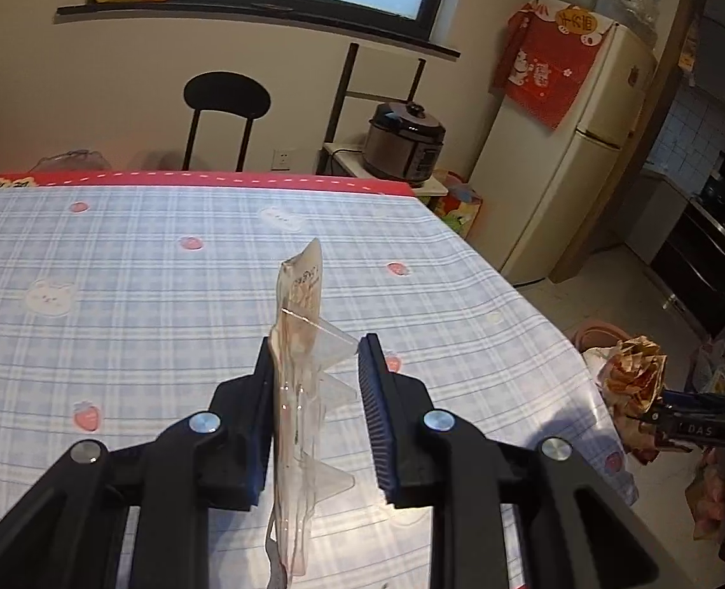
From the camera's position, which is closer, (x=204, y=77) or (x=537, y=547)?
(x=537, y=547)

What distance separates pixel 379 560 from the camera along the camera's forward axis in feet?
0.888

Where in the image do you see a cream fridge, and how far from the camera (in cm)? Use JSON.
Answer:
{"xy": [567, 163], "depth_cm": 141.7}

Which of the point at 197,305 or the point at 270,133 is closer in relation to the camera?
the point at 197,305

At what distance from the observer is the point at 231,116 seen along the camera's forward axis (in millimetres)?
1266

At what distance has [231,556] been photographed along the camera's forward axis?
0.240 metres

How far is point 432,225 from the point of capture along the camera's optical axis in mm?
654

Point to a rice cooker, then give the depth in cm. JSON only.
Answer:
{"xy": [405, 144], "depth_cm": 127.2}

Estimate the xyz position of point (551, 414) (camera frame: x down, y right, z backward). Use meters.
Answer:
(0.145, 0.224, -0.412)

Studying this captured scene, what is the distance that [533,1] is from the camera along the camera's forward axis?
1.299m

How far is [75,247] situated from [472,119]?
1.901m

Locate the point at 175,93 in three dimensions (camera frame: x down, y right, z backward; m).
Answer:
(-0.669, -0.620, -1.085)

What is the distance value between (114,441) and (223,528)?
118mm

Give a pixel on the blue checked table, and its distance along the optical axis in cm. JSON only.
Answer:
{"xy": [65, 291], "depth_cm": 34.5}

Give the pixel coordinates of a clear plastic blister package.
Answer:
(297, 405)

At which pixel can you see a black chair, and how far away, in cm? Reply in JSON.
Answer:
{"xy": [226, 93], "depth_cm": 90.0}

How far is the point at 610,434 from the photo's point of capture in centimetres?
39.0

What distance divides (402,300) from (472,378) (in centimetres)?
13.6

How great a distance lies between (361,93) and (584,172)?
1.055 meters

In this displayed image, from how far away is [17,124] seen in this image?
82.2 centimetres

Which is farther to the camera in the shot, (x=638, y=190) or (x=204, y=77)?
(x=638, y=190)

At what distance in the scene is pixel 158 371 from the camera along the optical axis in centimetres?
33.1
